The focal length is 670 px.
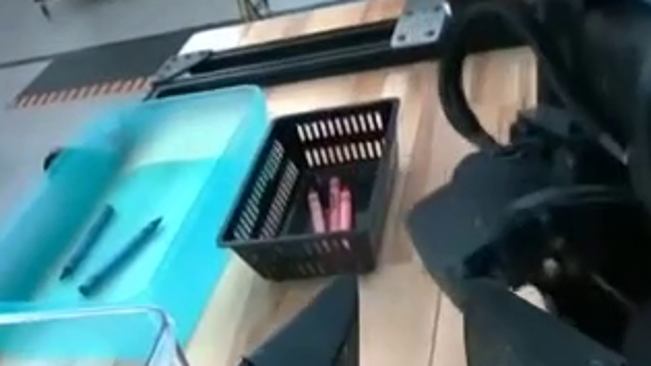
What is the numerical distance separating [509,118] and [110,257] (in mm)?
358

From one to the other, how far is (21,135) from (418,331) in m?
2.988

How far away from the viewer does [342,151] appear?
56.5 cm

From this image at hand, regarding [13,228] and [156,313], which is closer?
[156,313]

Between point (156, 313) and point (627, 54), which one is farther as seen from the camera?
point (156, 313)

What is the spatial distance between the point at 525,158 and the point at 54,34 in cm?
419.3

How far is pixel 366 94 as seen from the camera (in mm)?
659

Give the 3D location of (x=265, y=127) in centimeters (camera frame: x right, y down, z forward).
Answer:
(-5.1, -4.8, 58.7)

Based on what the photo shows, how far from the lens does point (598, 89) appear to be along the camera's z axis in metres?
0.197

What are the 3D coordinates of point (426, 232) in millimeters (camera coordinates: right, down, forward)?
(40, 20, 265)

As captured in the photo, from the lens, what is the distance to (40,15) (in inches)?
172.50

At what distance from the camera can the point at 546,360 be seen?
0.245 ft

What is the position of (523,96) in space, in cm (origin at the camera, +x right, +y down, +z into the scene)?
(17.2, -7.5, 57.5)

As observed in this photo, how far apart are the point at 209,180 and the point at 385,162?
13.2 cm

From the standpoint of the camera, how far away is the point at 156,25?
358.7 centimetres

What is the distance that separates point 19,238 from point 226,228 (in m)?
0.210

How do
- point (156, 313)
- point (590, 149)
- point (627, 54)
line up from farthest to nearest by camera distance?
point (156, 313), point (590, 149), point (627, 54)

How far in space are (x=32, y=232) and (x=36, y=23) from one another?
4.129 metres

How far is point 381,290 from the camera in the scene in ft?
1.481

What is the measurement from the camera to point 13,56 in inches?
153.95

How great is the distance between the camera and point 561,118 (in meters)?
0.247

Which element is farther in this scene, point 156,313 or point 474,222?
point 156,313

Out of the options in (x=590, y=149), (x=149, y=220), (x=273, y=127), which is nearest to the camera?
(x=590, y=149)
